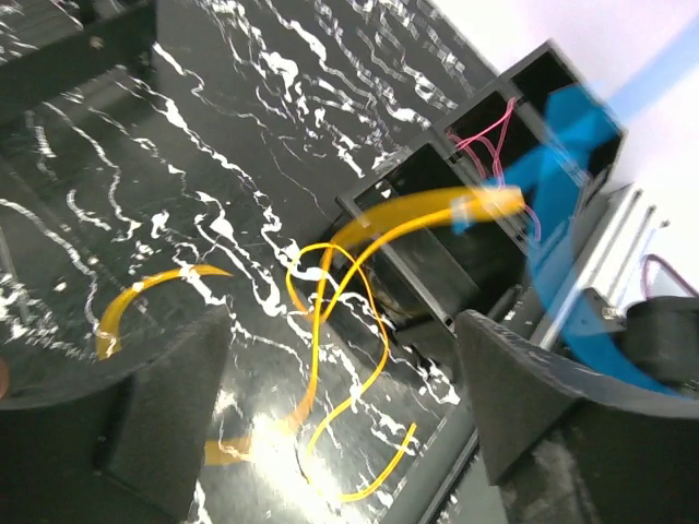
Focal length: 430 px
State how much farther from the camera pixel (623,120) is than pixel (447,282).
A) 135mm
B) 96mm
C) 49mm
D) 68mm
Answer: A) 135mm
Camera distance of pixel (314,164)?
A) 406mm
B) 155mm
C) 658mm
D) 251mm
Answer: A) 406mm
Which has the larger distance to the camera, pixel (531,316) or pixel (218,63)?
A) pixel (218,63)
B) pixel (531,316)
Answer: B) pixel (531,316)
Looking at this photo, what's the depth of pixel (362,421)?
A) 539mm
B) 348mm
Answer: B) 348mm
Need depth of pixel (411,349) from the camera.
A) 385mm
B) 194mm
Answer: A) 385mm
